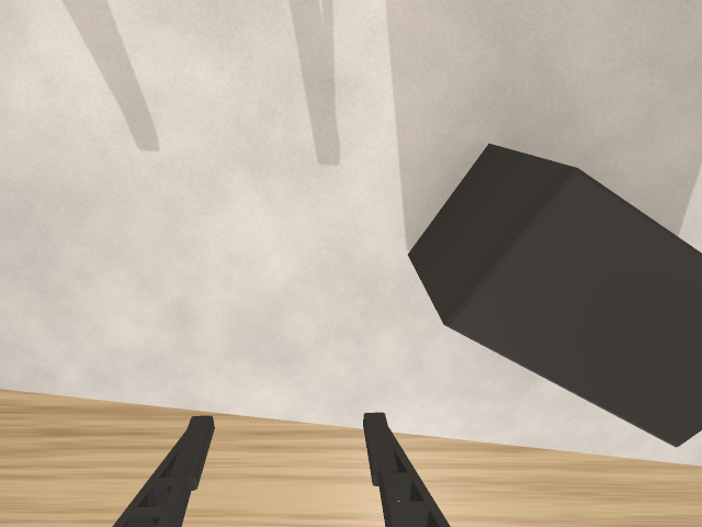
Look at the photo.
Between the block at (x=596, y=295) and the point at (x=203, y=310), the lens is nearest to the block at (x=596, y=295).
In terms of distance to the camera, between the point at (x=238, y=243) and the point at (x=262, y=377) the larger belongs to the point at (x=262, y=377).
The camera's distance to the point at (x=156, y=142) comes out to 13.6 cm.
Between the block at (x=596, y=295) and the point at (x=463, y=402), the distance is 11.2 cm.
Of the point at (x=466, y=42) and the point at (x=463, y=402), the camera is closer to the point at (x=466, y=42).
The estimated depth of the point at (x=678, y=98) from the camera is 14.5 cm.
